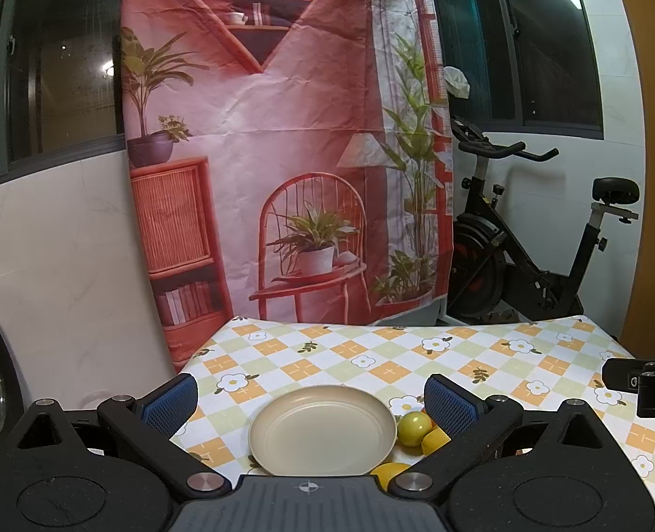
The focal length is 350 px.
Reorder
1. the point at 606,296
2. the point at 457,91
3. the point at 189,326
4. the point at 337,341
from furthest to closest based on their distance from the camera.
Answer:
the point at 457,91 > the point at 606,296 > the point at 189,326 > the point at 337,341

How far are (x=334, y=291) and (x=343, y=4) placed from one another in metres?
1.050

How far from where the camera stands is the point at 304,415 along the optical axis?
48.9cm

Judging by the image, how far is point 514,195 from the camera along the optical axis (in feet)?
5.301

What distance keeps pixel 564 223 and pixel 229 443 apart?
1.647m

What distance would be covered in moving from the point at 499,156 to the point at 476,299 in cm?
72.7

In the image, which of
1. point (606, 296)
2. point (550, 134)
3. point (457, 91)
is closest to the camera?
point (606, 296)

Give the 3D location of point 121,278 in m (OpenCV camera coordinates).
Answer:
(-0.714, 0.033, 1.089)

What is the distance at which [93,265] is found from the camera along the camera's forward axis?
40.49 inches

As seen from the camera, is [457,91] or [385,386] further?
[457,91]

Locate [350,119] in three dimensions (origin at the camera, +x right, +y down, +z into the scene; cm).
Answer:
(8.3, -50.1, 114.0)

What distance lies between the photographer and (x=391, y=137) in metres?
1.253

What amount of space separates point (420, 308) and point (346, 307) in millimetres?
419

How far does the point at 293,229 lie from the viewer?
1110mm

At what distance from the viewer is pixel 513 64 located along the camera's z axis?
4.864 ft

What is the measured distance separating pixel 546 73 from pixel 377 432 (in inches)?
73.00

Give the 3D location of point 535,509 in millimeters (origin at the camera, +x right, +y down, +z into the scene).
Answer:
(38, 42, 43)

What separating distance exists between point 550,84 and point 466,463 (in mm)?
1965

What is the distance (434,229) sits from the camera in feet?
4.858

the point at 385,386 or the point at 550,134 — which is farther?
the point at 550,134

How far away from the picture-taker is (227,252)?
0.998m

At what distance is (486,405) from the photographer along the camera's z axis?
0.095 m

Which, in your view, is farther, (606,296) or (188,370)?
(606,296)
